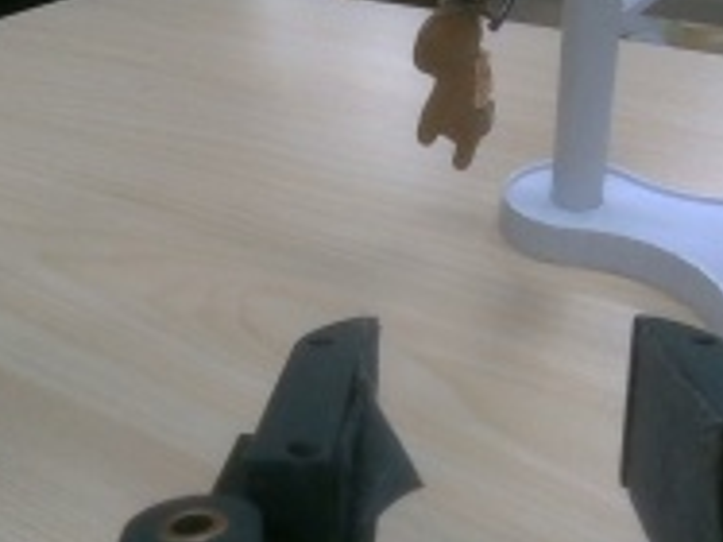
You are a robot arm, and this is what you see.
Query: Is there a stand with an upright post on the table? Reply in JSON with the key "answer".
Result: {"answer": "yes"}
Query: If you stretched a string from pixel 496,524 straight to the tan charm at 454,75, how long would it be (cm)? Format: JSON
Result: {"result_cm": 15.1}
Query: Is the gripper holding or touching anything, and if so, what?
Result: The gripper isn't holding or touching anything.
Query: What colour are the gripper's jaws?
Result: Dark grey, nearly black
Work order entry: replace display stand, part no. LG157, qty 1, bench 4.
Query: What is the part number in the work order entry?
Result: LG157
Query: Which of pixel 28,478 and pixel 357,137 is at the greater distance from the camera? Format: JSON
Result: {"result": "pixel 357,137"}
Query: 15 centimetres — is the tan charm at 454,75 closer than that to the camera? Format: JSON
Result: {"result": false}
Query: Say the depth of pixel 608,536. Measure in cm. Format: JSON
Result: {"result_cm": 20.6}
